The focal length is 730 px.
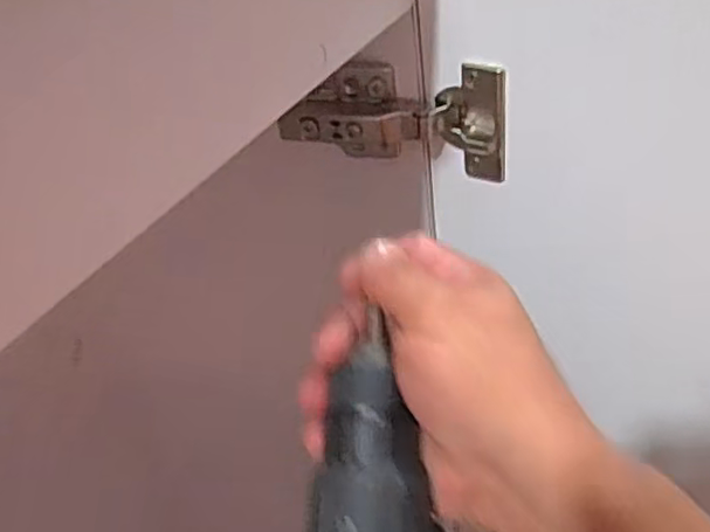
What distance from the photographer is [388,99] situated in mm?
370

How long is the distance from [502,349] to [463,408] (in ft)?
0.083

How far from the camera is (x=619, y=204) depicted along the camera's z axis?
20.31 inches

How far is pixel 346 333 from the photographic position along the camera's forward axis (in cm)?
29.8

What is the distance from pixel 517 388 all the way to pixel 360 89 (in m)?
0.185

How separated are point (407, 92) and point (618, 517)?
0.721ft

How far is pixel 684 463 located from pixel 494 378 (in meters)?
0.225

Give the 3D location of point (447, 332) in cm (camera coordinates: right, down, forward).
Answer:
(3.4, 2.4, 26.3)

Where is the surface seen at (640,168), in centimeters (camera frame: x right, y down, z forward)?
(20.3, -6.9, 50.0)

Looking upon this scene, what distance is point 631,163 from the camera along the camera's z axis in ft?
1.649

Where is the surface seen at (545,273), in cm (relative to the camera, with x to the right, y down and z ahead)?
(15.1, 0.5, 56.1)

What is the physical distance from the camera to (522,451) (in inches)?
9.91

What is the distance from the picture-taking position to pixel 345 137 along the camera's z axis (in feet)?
1.202

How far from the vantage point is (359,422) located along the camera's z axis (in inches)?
11.40

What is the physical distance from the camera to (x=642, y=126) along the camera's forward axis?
19.31 inches

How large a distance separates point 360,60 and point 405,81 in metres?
0.025

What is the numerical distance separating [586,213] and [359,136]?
0.240m

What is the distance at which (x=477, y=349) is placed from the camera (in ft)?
0.847
